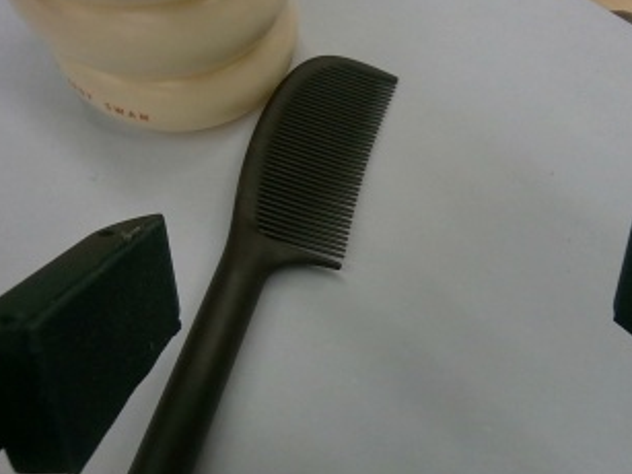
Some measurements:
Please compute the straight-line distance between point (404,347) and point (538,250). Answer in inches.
Around 3.0 in.
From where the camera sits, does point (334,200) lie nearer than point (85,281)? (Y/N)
N.
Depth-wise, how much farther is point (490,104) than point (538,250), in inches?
Around 1.1 in.
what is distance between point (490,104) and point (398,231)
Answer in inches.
Around 3.5 in.
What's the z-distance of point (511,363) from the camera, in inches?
Around 6.8 in.
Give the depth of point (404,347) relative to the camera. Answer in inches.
Around 7.0 in.
